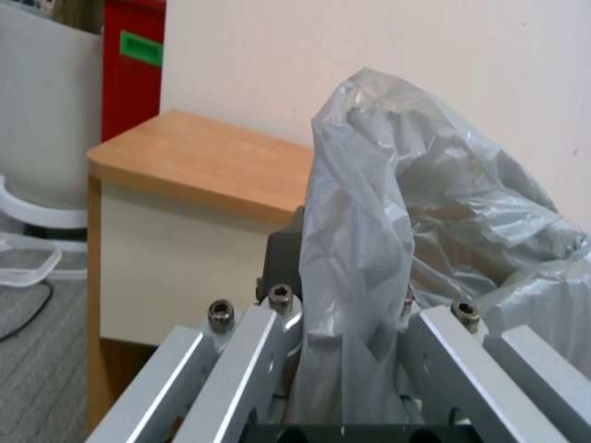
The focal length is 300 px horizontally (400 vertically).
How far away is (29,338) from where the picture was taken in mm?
645

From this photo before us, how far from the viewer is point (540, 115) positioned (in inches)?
28.17

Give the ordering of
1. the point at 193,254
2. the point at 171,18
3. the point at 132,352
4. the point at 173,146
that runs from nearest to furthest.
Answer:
the point at 193,254 < the point at 173,146 < the point at 132,352 < the point at 171,18

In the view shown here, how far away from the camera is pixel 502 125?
0.711m

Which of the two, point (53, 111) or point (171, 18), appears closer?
point (171, 18)

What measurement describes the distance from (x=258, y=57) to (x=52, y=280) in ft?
2.308

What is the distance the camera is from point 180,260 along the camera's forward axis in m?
0.327

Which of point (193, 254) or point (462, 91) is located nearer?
point (193, 254)

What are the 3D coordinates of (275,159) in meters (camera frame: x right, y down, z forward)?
(-0.032, -0.072, 0.469)

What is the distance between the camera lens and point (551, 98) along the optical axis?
0.706 m

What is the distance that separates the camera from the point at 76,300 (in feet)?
2.500

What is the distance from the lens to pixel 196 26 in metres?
0.574

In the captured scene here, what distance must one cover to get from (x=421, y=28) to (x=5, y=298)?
1056 mm

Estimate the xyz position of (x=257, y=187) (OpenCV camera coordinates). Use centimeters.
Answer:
(-4.4, -2.9, 33.9)

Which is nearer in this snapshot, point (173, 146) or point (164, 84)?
point (173, 146)

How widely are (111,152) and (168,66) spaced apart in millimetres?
336

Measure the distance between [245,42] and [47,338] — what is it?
647mm

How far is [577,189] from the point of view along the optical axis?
2.589 ft

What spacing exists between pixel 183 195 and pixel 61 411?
1.649ft

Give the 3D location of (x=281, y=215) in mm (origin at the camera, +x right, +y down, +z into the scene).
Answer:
(-15, -5, 311)

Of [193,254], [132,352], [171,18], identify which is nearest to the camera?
[193,254]

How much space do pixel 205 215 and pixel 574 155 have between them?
0.929 m

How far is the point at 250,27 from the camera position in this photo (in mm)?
585
